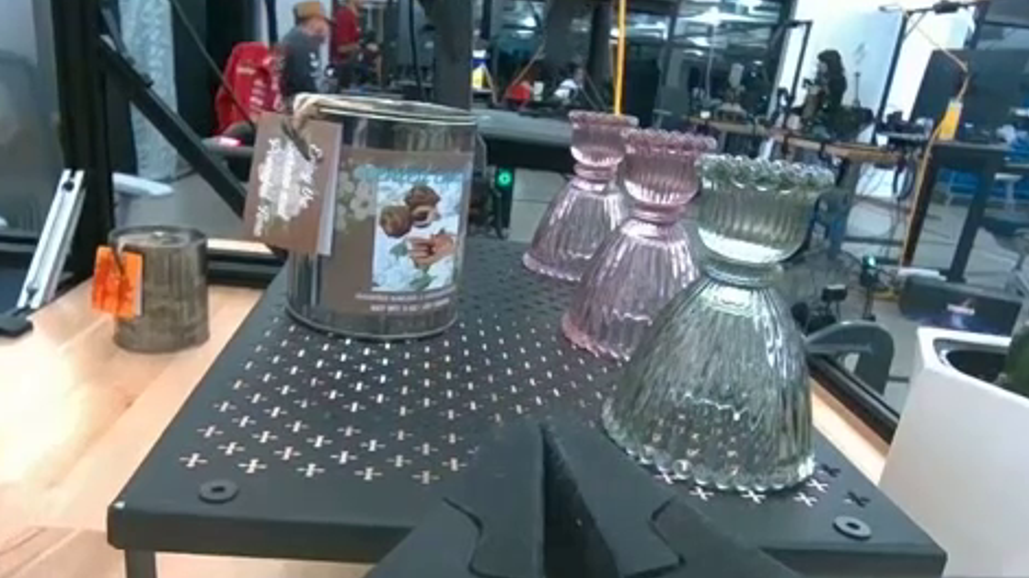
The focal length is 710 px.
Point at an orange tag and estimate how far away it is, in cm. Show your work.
Position in the image: (114, 272)
Edge pixels: (117, 255), (117, 316)
Size in pixels = 316 - 255 = 61 px
Actual size: about 4.9 cm
Depth = focal length * actual size / size in pixels = 710 * 4.9 / 61 = 57.0 cm
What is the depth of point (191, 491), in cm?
17.6
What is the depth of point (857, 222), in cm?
502.7
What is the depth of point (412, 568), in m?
0.060
